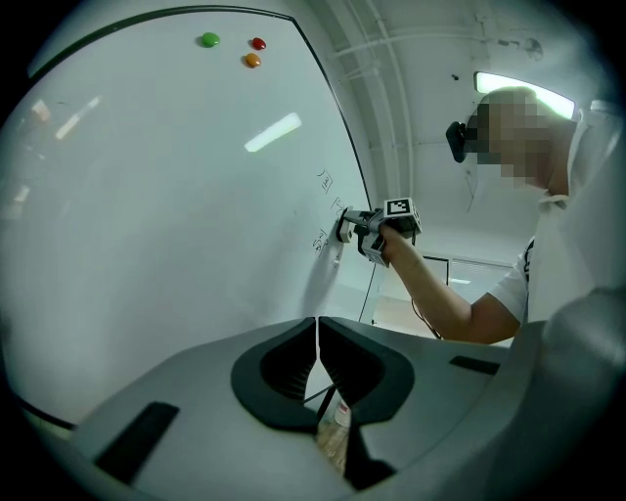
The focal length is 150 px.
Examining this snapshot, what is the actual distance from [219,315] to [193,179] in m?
0.17

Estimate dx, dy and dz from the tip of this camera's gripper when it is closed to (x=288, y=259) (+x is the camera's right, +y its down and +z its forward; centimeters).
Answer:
(-5.8, -3.1, 16.1)

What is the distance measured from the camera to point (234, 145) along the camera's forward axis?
16.0cm

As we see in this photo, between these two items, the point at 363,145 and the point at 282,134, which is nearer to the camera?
the point at 282,134

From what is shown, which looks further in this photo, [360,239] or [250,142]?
[360,239]

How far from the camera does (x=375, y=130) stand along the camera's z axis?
168.1 cm

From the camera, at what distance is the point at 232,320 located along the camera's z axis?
18.6 centimetres

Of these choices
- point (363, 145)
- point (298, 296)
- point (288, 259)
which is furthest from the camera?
point (363, 145)

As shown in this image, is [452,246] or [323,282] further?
[452,246]

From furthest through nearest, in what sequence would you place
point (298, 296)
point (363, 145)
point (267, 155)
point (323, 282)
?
point (363, 145) → point (323, 282) → point (298, 296) → point (267, 155)

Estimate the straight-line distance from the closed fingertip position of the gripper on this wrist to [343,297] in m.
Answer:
0.46

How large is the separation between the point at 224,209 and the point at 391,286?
3304 millimetres

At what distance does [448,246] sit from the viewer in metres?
1.76

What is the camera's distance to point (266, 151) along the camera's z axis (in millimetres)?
203

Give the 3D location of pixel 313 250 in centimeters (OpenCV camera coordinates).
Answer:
(-0.3, 0.7, 33.5)

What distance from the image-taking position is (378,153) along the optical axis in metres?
1.96

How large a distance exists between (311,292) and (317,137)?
371 mm

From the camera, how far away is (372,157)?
6.739ft

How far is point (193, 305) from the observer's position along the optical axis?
14.2 cm

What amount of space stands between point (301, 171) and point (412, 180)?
2555 mm

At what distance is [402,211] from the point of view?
29.7cm

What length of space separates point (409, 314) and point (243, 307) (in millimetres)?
3475

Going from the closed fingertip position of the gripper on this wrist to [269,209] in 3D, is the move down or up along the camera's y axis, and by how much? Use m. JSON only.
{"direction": "up", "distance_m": 0.114}

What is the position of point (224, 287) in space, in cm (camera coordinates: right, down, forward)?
(-12.1, 5.3, 17.6)

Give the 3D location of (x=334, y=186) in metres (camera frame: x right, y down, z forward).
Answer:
(0.053, -0.169, 0.386)

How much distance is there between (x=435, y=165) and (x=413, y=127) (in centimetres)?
69.2

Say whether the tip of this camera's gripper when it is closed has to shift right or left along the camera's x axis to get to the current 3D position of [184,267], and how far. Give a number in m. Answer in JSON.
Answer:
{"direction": "left", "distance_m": 0.155}
